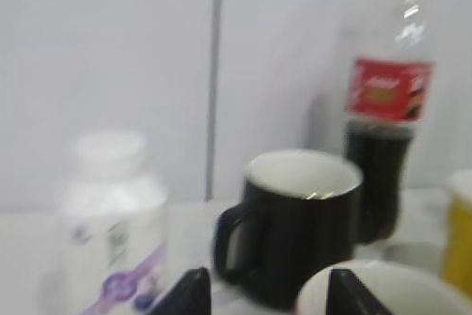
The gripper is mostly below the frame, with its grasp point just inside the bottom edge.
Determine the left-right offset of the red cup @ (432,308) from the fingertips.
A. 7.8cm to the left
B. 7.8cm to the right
B.
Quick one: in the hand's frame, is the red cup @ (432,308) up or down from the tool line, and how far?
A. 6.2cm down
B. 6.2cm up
A.
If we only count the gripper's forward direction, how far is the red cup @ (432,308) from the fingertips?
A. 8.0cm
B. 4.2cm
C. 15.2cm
A.
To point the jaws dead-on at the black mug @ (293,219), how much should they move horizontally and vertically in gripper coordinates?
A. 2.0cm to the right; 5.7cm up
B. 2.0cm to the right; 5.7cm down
B.
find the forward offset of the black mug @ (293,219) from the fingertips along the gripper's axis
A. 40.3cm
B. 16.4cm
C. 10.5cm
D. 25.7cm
B.
